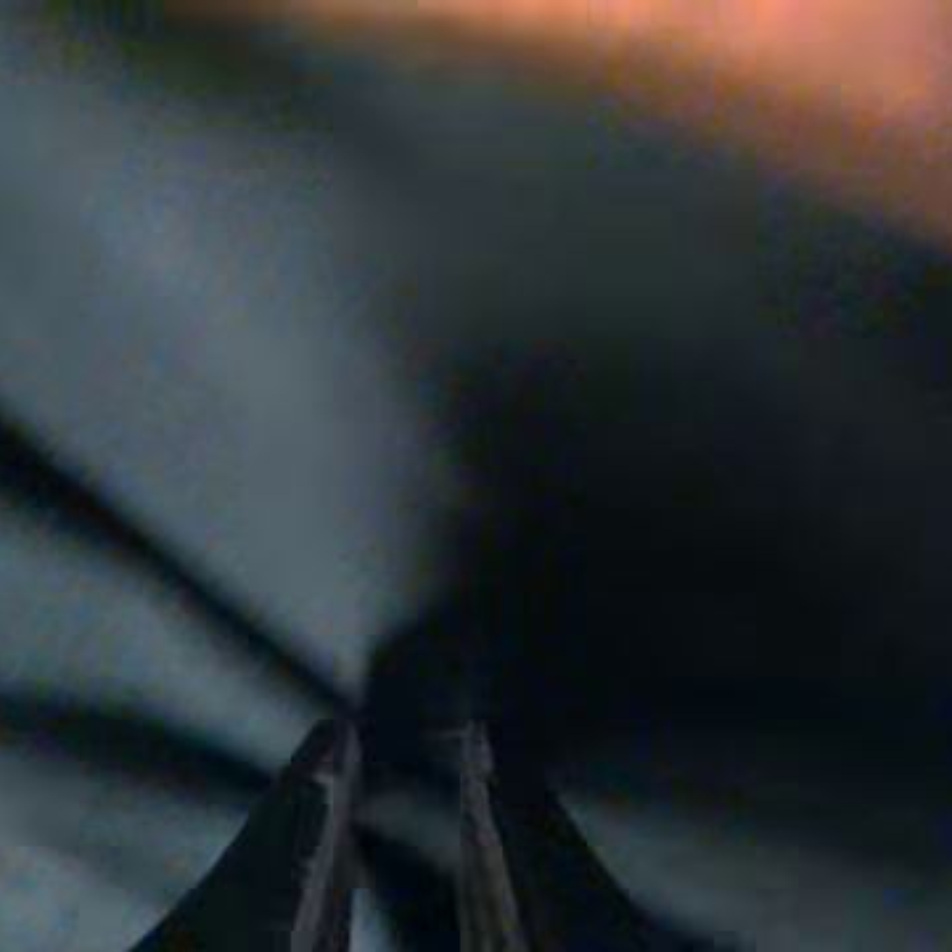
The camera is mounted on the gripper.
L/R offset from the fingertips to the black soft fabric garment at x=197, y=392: 1.0 in to the left
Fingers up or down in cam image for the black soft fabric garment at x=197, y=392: Up
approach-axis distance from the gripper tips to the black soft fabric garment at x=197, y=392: 0.8 in
